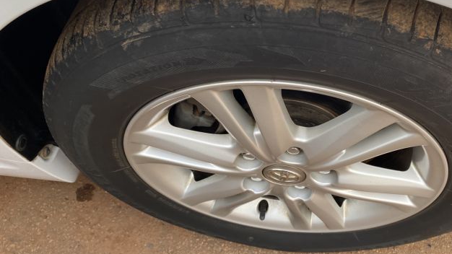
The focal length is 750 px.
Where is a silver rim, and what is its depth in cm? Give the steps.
Pixel: (284, 156)
Edge pixels: (124, 138), (447, 175)
Apparent size = sqrt((447 - 124)**2 + (175 - 138)**2) = 325 px
Physical size ~ 45.7 cm
Distance from the camera = focal length * physical size / apparent size = 750 * 45.7 / 325 = 105.5 cm
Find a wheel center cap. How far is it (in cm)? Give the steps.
Pixel: (284, 174)
Edge pixels: (263, 172), (306, 177)
Apparent size = sqrt((306 - 263)**2 + (177 - 172)**2) = 43 px
Physical size ~ 6.3 cm
Distance from the camera = focal length * physical size / apparent size = 750 * 6.3 / 43 = 109.9 cm
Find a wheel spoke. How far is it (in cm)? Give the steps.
Pixel: (373, 147)
Edge pixels: (310, 167), (416, 133)
Apparent size = sqrt((416 - 310)**2 + (167 - 133)**2) = 111 px
Physical size ~ 14.9 cm
Distance from the camera = focal length * physical size / apparent size = 750 * 14.9 / 111 = 100.7 cm
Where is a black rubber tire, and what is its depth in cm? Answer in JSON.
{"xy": [297, 48], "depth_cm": 85.7}
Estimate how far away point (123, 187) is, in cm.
113.7
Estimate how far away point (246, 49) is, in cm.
86.4
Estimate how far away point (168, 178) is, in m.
1.134
